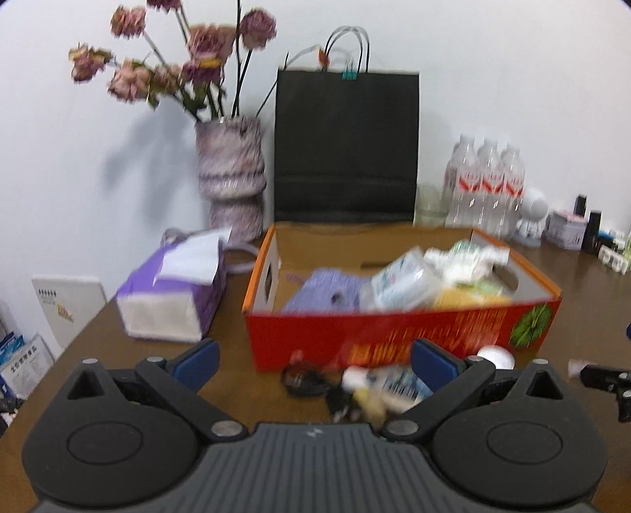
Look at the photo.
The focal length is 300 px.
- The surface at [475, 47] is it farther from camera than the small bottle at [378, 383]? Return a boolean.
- True
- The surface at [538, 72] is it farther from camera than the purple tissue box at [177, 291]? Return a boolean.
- True
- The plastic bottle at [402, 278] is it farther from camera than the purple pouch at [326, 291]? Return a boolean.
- False
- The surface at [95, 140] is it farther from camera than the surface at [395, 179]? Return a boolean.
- True
